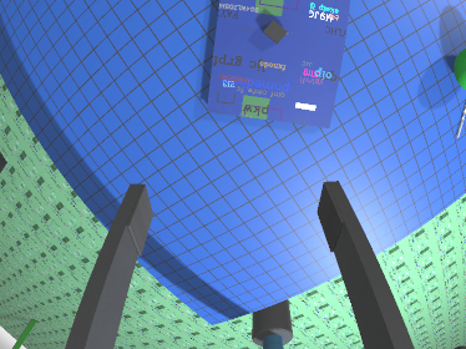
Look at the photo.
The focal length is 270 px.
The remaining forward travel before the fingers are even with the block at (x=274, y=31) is 23 centimeters.
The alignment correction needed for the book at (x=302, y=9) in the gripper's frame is 8 centimeters to the right and 7 centimeters up.
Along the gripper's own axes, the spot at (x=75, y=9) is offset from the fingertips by 23 centimeters to the left, 9 centimeters up and 28 centimeters forward.
